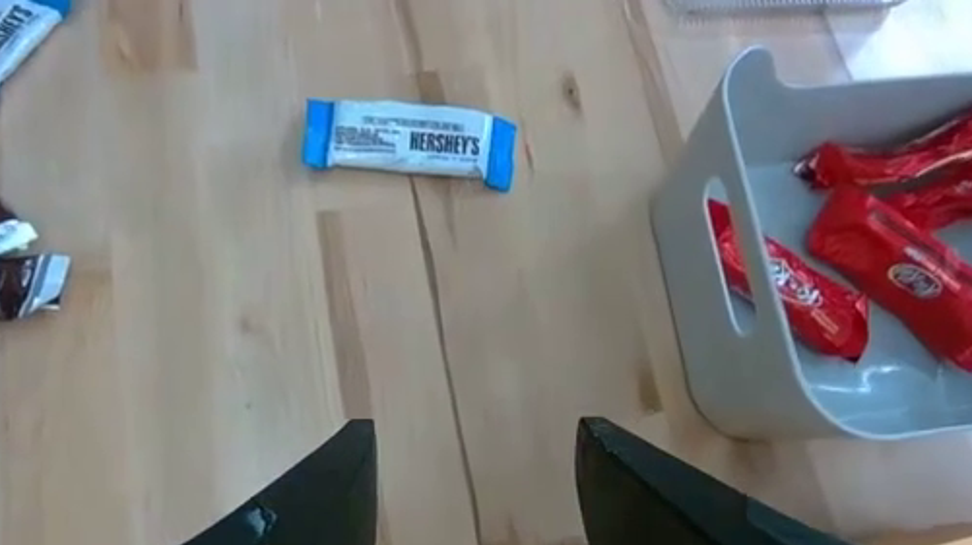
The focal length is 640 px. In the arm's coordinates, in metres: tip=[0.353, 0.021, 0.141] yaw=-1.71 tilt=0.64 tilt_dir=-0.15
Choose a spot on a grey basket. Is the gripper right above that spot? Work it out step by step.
Grey basket: pixel (771, 388)
Where the gripper would land: (456, 497)
Offset right in the image ≈ 0.100 m
Offset up in the image ≈ 0.031 m
Image right, in the arm's axes = (cos(yaw), sin(yaw)) = (cos(-1.71), sin(-1.71)) = (-0.139, -0.990)
Image up, in the arm's axes = (-sin(yaw), cos(yaw)) = (0.990, -0.139)
Move = offset right × image right + offset up × image up = 0.100 × (-0.139, -0.990) + 0.031 × (0.990, -0.139) = (0.017, -0.103) m
Goal = tip + move = (0.353, 0.021) + (0.017, -0.103) = (0.370, -0.082) m
Distance to move = √(0.017² + (-0.103)²) = 0.104 m
Lined up (within 0.02 m)? 0.104 ≥ 0.02, so no
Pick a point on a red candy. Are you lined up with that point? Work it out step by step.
Red candy: pixel (908, 270)
Where the gripper would land: (456, 497)
Offset right in the image ≈ 0.188 m
Offset up in the image ≈ 0.090 m
Image right, in the arm's axes = (cos(yaw), sin(yaw)) = (cos(-1.71), sin(-1.71)) = (-0.139, -0.990)
Image up, in the arm's axes = (-sin(yaw), cos(yaw)) = (0.990, -0.139)
Move = offset right × image right + offset up × image up = 0.188 × (-0.139, -0.990) + 0.090 × (0.990, -0.139) = (0.063, -0.199) m
Goal = tip + move = (0.353, 0.021) + (0.063, -0.199) = (0.416, -0.178) m
Distance to move = √(0.063² + (-0.199)²) = 0.209 m
Lined up (within 0.02 m)? 0.209 ≥ 0.02, so no
